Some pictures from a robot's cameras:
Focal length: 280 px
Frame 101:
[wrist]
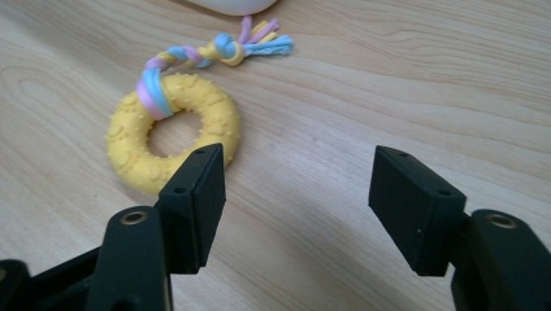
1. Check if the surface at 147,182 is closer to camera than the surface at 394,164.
No
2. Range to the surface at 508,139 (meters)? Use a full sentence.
Looking through the camera, the surface at 508,139 is about 0.144 m away.
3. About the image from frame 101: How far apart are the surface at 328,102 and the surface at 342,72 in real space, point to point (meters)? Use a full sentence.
As the crow flies, the surface at 328,102 to the surface at 342,72 is 0.024 m.
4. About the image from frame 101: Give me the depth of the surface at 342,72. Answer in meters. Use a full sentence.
The z-distance from the camera to the surface at 342,72 is 0.170 m.
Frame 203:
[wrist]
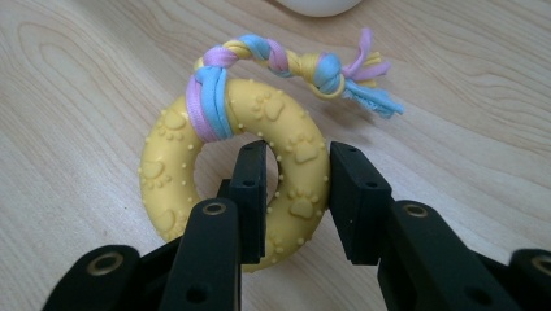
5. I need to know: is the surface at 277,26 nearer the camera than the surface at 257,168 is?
No
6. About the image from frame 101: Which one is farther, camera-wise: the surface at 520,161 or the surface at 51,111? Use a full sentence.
As for the surface at 520,161 and the surface at 51,111, the farther away is the surface at 51,111.
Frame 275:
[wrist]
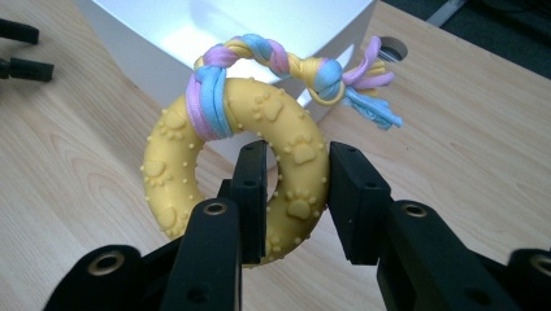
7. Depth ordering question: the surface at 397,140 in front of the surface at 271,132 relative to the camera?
No
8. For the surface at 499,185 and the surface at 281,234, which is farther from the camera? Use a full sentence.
From the camera's viewpoint, the farther of the surface at 499,185 and the surface at 281,234 is the surface at 499,185.
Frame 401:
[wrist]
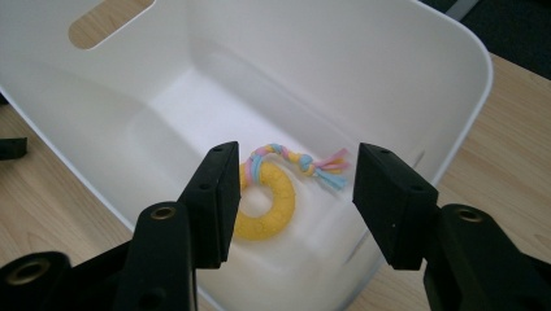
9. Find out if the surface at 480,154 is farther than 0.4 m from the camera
No
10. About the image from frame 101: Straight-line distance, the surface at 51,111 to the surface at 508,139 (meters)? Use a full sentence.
distance from the surface at 51,111 to the surface at 508,139 is roughly 0.264 m
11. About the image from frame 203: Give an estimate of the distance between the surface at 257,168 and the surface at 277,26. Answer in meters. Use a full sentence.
The distance of the surface at 257,168 from the surface at 277,26 is about 0.114 m.
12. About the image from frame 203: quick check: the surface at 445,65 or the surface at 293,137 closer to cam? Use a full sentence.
Between the surface at 445,65 and the surface at 293,137, the lens is nearest to the surface at 293,137.
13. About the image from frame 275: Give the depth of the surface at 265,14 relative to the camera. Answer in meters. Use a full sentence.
The camera is separated from the surface at 265,14 by 0.360 m.
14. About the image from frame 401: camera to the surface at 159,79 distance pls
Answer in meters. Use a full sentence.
The surface at 159,79 appears at a camera distance of 0.297 m.
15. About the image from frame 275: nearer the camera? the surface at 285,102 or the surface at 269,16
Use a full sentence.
Of the surface at 285,102 and the surface at 269,16, the camera is closer to the surface at 285,102.
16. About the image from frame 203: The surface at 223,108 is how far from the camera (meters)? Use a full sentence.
From the lens, the surface at 223,108 is about 0.093 m away.
